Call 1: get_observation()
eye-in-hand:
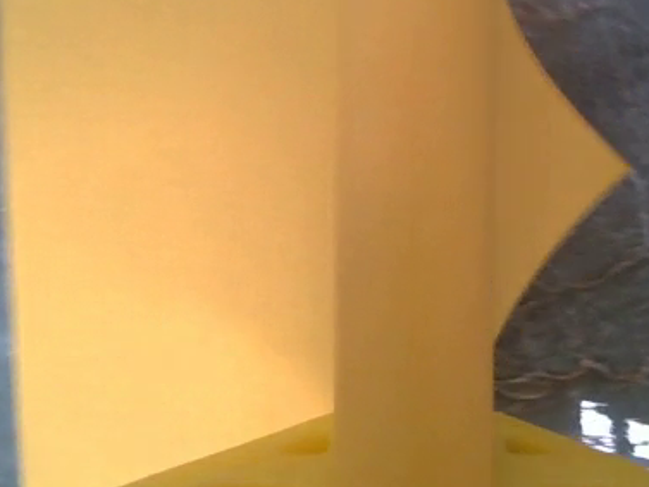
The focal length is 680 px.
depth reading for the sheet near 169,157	5.1 inches.
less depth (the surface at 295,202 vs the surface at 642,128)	The surface at 642,128.
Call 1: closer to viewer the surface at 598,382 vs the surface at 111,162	The surface at 598,382.
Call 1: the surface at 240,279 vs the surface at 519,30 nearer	The surface at 519,30.
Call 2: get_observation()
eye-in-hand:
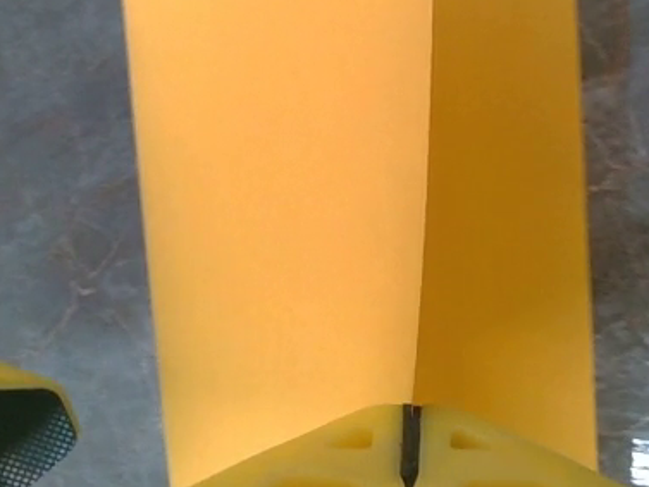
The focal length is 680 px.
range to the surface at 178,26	6.6 inches.
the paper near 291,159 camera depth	5.9 inches.
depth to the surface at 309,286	6.0 inches.
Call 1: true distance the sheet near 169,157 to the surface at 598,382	3.4 inches.
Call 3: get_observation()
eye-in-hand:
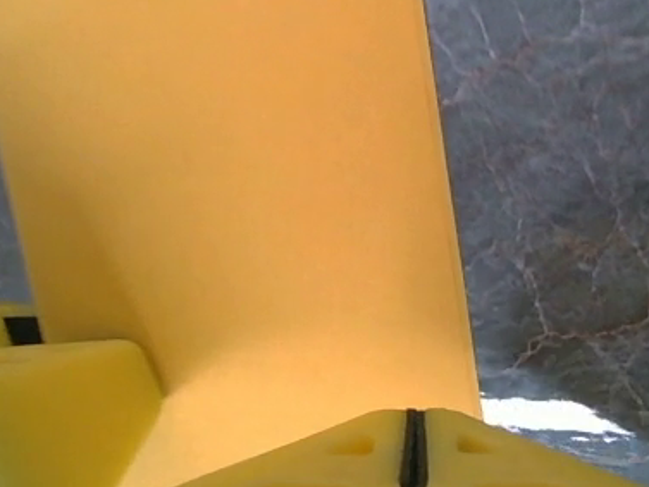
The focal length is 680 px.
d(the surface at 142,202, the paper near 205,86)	1.1 inches.
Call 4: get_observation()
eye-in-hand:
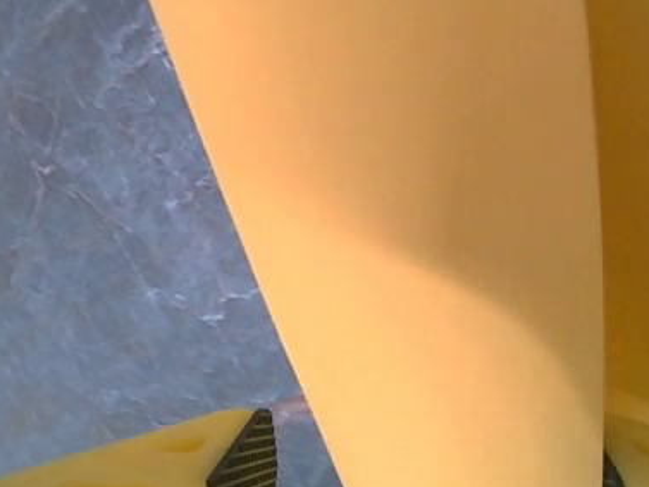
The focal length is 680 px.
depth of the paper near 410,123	4.1 inches.
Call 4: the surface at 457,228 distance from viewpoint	4.2 inches.
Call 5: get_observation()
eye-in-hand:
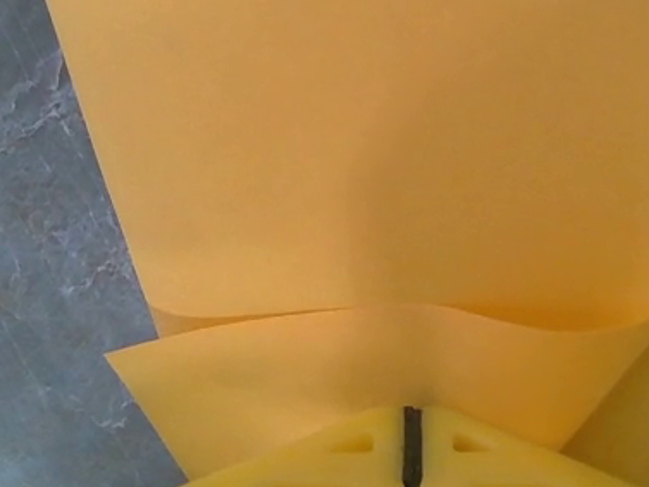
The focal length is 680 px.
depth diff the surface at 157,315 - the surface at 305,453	1.8 inches.
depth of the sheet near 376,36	3.0 inches.
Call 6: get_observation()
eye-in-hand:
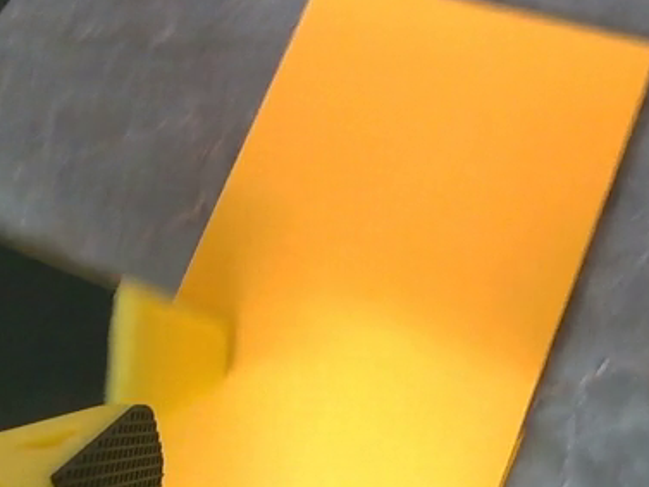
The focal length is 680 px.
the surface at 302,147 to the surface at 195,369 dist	2.8 inches.
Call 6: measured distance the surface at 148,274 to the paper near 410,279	3.9 inches.
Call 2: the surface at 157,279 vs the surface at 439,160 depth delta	2.7 inches.
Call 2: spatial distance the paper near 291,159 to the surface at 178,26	1.9 inches.
